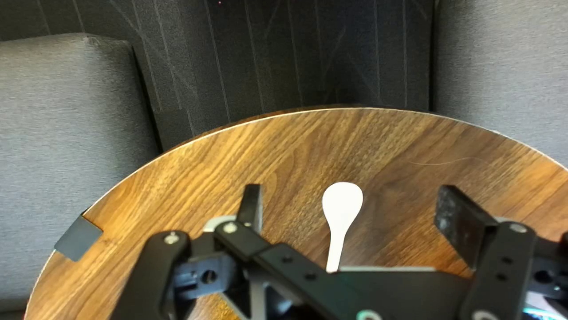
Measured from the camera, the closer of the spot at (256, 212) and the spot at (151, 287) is the spot at (151, 287).
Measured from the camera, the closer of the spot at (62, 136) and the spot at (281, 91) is the spot at (62, 136).
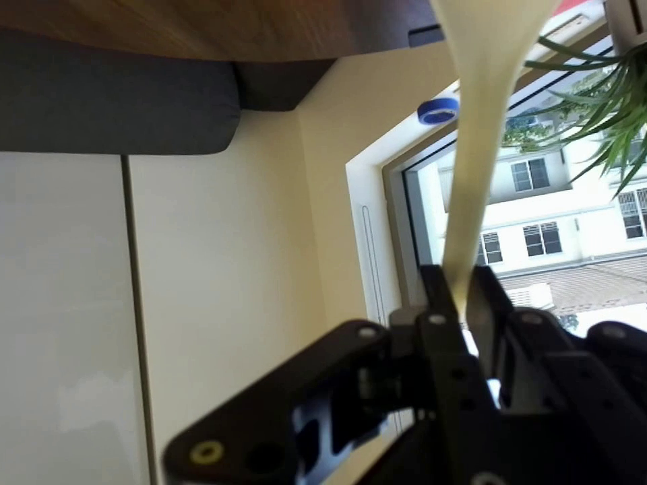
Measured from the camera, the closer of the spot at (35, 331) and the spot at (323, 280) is the spot at (35, 331).
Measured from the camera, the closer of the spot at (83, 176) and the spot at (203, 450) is the spot at (203, 450).
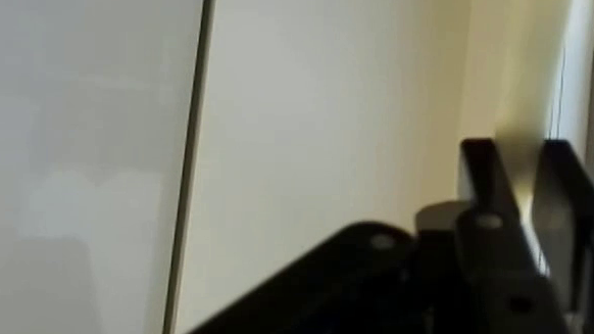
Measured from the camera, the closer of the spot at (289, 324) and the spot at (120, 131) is the spot at (289, 324).
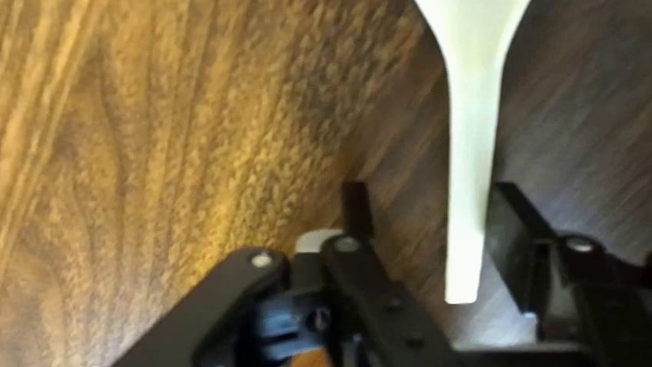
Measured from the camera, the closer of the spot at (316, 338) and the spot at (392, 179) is the spot at (316, 338).
